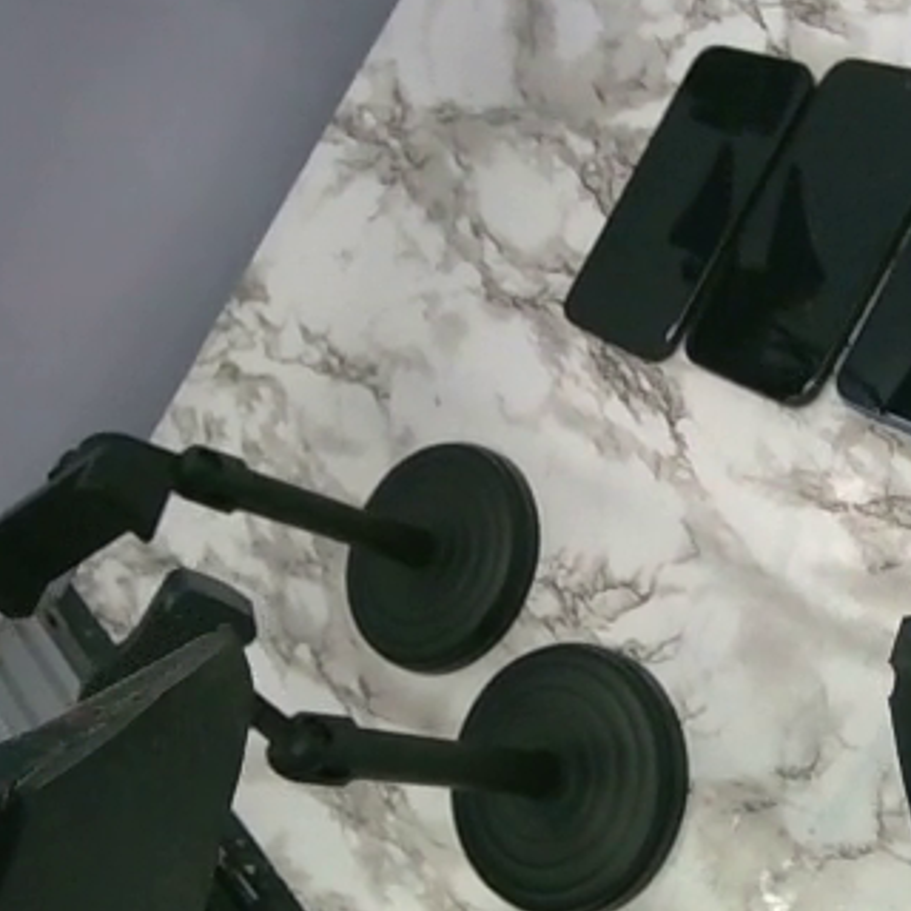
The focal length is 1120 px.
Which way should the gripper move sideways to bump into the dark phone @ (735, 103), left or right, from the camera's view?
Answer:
Right
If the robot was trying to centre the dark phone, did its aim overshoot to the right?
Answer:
No
